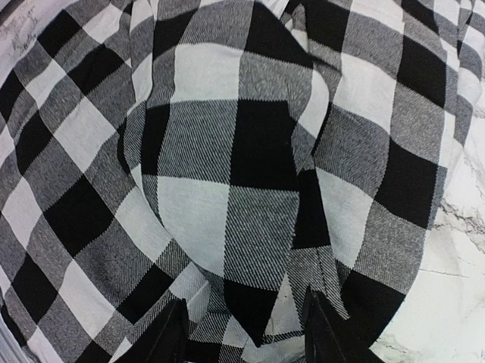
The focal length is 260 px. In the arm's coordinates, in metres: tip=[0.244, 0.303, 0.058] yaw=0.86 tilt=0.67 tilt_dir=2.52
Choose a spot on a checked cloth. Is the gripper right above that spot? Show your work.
Checked cloth: at (226, 156)
Going straight down, the gripper lands at: (239, 310)
Error right in the image ≈ -0.006 m
Error up in the image ≈ 0.064 m
Image right, in the arm's axes = (cos(yaw), sin(yaw)) = (cos(0.86), sin(0.86)) = (0.652, 0.758)
Image up, in the arm's axes = (-sin(yaw), cos(yaw)) = (-0.758, 0.652)
Move = error right × image right + error up × image up = -0.006 × (0.652, 0.758) + 0.064 × (-0.758, 0.652) = (-0.052, 0.037) m
Target = tip + move = (0.244, 0.303) + (-0.052, 0.037) = (0.192, 0.340) m
Length of the move = √((-0.052)² + 0.037²) = 0.064 m
Lined up (within 0.02 m)? 0.064 ≥ 0.02, so no
